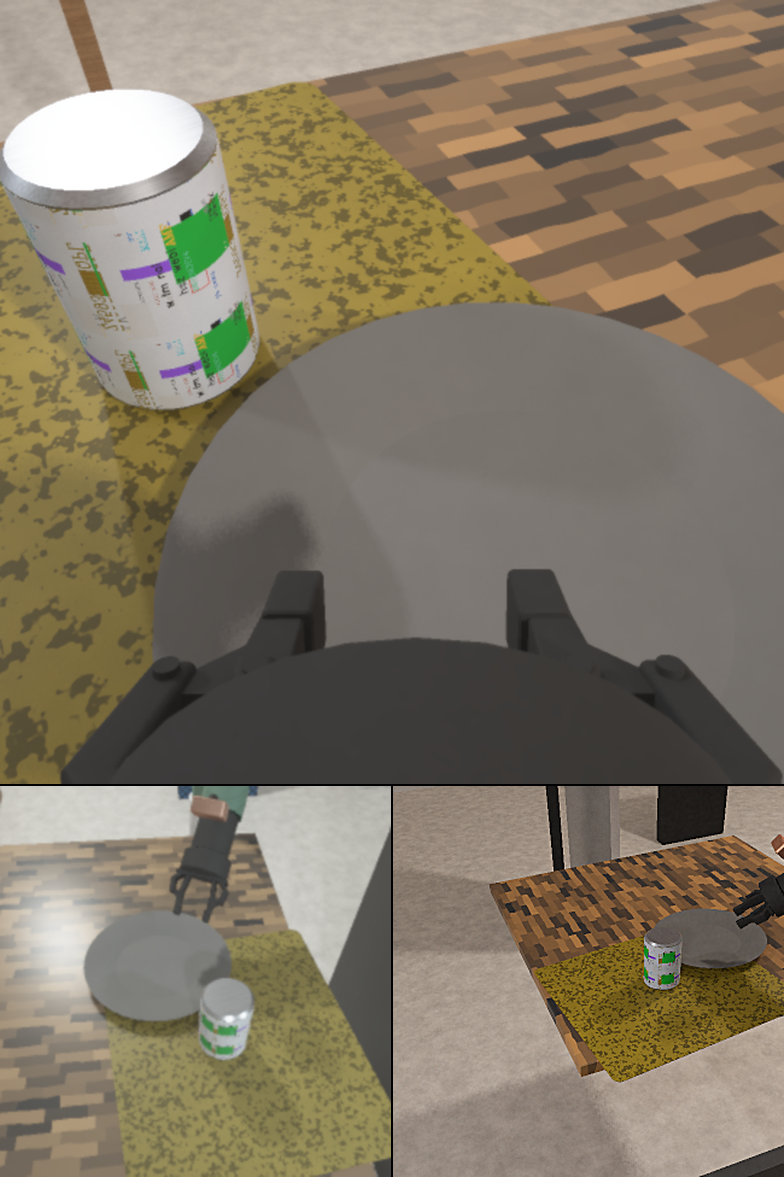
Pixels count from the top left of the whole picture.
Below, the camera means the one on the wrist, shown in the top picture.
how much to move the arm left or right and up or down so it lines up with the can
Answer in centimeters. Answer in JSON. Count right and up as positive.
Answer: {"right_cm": -9.3, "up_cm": 7.8}
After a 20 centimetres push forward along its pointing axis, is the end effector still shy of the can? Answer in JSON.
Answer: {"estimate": false}
